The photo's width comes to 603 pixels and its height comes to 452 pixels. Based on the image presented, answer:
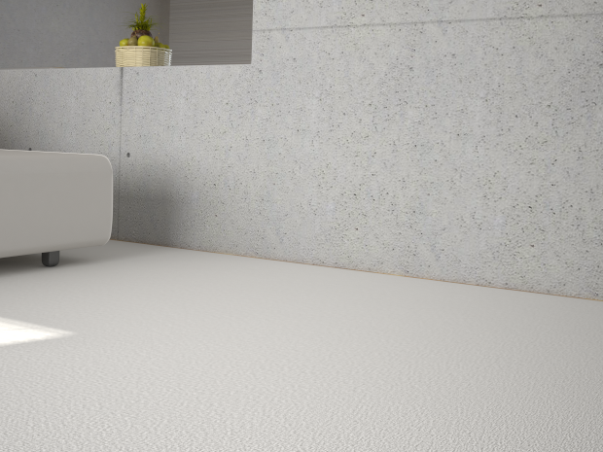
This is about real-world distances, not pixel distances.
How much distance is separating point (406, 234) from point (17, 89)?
289 cm

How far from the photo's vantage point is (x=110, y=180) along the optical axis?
13.7 ft

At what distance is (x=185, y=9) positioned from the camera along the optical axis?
32.8 ft

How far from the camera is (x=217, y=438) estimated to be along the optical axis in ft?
6.17

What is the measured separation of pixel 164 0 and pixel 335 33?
6.37 m

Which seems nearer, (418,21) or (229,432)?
(229,432)

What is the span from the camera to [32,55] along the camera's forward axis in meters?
8.57

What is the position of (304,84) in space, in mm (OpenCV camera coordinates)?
(17, -715, 4293)

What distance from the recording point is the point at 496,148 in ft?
12.3

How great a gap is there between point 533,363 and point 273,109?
2.27m

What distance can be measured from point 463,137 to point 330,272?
89cm

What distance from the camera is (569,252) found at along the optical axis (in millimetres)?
3621

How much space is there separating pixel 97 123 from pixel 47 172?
1.31 metres

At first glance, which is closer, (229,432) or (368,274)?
(229,432)

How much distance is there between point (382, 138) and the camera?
13.4 ft

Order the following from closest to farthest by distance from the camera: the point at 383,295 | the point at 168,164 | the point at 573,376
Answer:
the point at 573,376 < the point at 383,295 < the point at 168,164

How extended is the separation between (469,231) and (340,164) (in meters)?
0.74

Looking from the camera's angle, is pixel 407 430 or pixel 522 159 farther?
pixel 522 159

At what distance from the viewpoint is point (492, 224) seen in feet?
12.5

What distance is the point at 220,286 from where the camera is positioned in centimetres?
367

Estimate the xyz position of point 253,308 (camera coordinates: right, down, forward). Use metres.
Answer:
(-0.18, 0.30, 3.23)

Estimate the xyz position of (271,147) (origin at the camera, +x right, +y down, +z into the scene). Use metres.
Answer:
(-0.15, -0.41, 4.43)

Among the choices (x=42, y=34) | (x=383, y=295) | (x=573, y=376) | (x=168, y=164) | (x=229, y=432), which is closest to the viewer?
(x=229, y=432)
